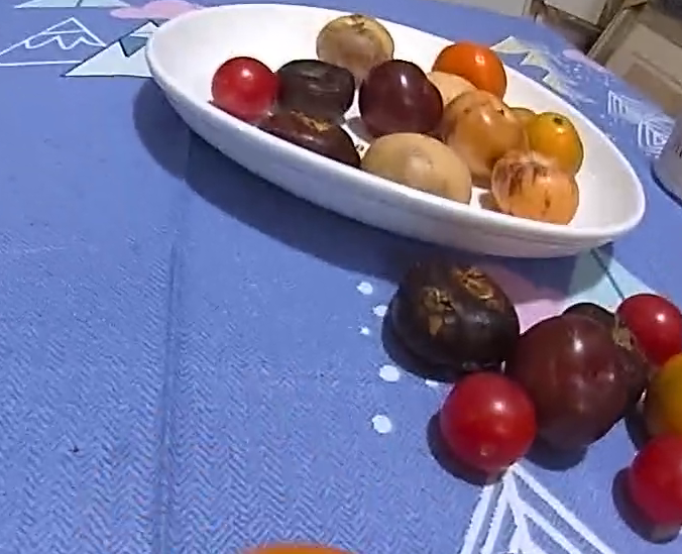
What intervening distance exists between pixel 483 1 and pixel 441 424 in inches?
61.05

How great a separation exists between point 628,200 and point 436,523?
0.206 metres

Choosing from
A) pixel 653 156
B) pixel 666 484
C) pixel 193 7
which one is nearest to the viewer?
pixel 666 484

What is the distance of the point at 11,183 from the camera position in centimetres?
21.9

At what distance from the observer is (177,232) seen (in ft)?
0.708

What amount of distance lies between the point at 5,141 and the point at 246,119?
109 mm

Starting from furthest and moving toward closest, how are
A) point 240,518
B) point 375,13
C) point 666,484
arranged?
1. point 375,13
2. point 666,484
3. point 240,518

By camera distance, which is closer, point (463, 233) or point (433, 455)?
point (433, 455)

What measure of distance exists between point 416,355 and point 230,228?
0.268ft

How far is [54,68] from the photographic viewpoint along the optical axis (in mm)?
316

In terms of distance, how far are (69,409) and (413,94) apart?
0.685 feet

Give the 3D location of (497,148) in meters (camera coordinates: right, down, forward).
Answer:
(0.073, -0.060, 0.277)

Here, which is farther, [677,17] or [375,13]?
[677,17]

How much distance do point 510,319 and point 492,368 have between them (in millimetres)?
17

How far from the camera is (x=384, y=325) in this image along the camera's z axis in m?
0.207

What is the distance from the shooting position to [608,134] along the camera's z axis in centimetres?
47.7

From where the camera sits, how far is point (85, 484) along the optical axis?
13.2 centimetres

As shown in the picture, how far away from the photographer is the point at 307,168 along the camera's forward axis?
20.6 cm

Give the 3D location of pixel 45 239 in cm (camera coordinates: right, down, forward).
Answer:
(-10.0, -1.6, 19.7)

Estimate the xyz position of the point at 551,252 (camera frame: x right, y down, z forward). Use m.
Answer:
(0.082, -0.012, 0.234)

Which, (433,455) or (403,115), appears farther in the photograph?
(403,115)

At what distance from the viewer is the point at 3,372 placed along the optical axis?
0.149 m

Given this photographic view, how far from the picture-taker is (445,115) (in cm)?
28.6
